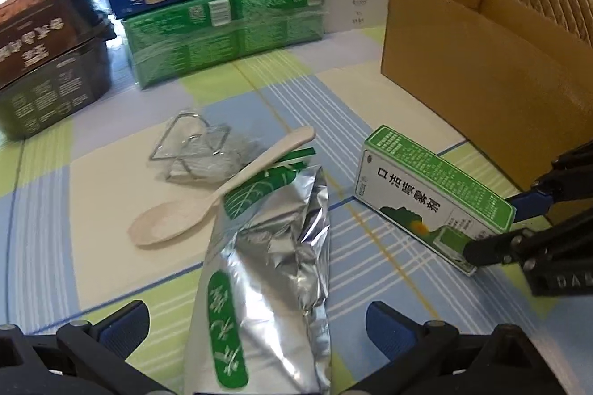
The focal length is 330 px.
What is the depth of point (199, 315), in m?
0.18
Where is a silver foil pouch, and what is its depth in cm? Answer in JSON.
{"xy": [258, 338], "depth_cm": 15.7}
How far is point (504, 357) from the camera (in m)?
0.07
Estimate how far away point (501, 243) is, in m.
0.15
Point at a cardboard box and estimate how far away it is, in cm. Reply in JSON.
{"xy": [509, 77], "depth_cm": 20.4}
